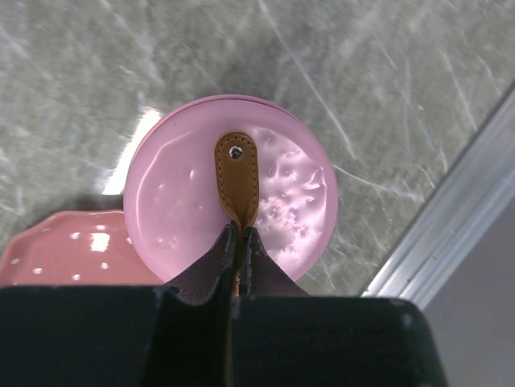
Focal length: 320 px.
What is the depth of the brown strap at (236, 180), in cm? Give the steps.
Actual size: about 1.9 cm
Edges: (217, 182), (258, 179)
Apparent size = sqrt((258 - 217)^2 + (182 - 179)^2) = 41 px
Distance from the camera = focal length * actual size / apparent size = 320 * 1.9 / 41 = 14.8 cm
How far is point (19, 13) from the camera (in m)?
0.24
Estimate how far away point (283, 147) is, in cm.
14.6
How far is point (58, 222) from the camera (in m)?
0.28
